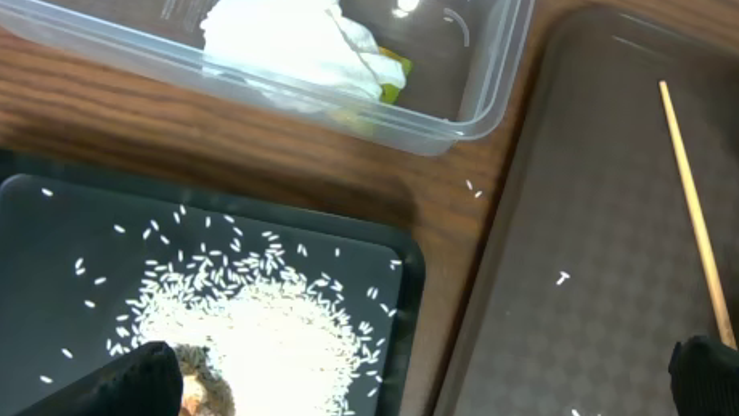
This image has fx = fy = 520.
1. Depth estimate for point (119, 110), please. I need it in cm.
roughly 34.9 centimeters
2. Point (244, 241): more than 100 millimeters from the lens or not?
yes
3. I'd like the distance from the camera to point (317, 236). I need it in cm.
roughly 33.6 centimeters
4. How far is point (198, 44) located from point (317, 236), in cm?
roughly 15.1 centimeters
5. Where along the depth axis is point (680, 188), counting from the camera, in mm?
roughly 342 millimeters
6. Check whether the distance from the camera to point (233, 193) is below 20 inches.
yes
